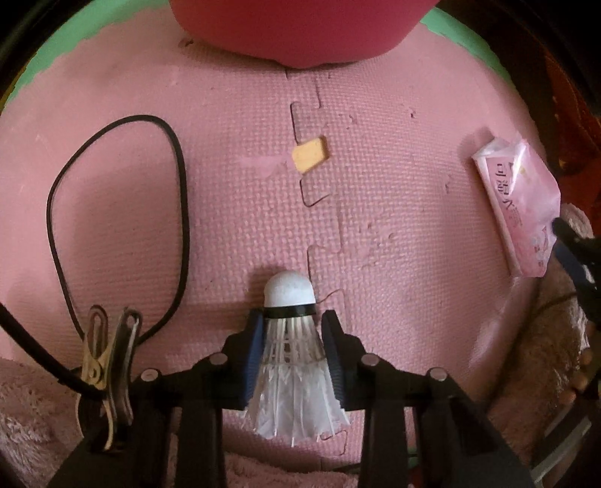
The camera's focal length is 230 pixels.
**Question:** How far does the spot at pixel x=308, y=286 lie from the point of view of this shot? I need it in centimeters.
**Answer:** about 11.2 centimeters

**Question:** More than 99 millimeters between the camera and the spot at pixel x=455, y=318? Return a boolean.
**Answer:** true

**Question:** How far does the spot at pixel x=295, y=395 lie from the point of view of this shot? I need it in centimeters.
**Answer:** about 9.2 centimeters

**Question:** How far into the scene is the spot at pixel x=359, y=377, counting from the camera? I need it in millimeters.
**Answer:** about 71 millimeters

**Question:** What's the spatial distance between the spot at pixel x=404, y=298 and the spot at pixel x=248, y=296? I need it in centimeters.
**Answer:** about 9.5 centimeters

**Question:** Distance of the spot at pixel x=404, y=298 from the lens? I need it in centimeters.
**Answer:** about 13.1 centimeters

